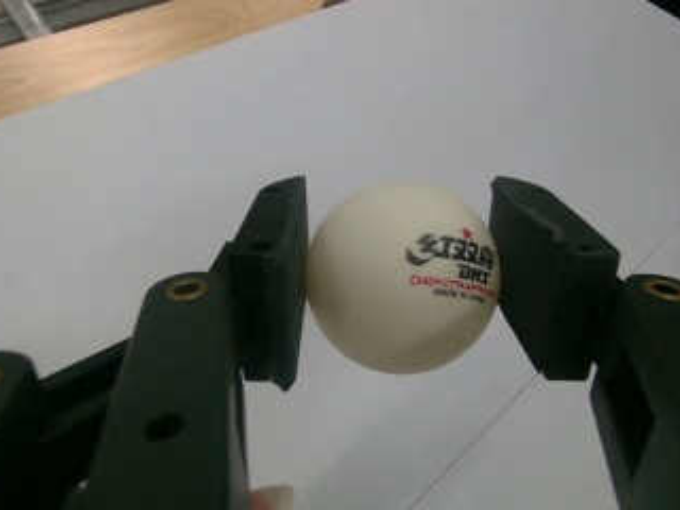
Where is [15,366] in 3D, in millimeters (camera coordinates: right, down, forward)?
(-44, 15, 65)

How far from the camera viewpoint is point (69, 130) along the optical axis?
0.916 feet

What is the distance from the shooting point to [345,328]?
0.099 m

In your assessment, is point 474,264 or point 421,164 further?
point 421,164

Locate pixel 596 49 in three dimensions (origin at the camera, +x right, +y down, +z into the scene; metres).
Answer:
(0.220, -0.176, 0.380)

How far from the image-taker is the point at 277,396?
0.658 ft

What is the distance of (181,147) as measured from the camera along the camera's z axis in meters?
0.277

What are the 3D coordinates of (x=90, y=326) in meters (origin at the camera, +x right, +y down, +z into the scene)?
(-0.111, 0.032, 0.212)

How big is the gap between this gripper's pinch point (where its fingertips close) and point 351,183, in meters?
0.168

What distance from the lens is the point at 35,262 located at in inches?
8.99

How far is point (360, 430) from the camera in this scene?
195 millimetres

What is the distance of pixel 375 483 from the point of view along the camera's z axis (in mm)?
184

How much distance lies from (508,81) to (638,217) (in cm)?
13.9

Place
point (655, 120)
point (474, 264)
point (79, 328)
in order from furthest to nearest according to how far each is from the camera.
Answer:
point (655, 120) → point (79, 328) → point (474, 264)

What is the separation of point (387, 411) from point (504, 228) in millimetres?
124

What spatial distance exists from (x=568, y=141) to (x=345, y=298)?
0.278 metres

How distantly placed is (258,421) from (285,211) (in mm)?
128

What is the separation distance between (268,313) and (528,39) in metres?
0.390

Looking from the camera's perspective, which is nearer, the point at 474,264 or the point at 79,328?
the point at 474,264

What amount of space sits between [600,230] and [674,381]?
24.1 centimetres

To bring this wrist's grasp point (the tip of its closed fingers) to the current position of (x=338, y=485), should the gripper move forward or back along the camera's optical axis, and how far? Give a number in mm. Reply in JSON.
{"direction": "forward", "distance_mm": 75}

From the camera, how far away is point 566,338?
83 millimetres

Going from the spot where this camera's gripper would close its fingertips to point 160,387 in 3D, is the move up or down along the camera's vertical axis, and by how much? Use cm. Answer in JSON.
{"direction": "down", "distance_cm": 2.1}

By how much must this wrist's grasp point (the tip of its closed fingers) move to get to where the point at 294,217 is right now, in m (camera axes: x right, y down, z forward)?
(-0.021, -0.003, -0.009)

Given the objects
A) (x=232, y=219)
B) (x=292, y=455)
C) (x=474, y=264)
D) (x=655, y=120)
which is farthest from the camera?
(x=655, y=120)

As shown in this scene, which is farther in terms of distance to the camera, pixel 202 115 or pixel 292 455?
pixel 202 115

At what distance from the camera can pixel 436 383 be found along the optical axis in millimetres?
208
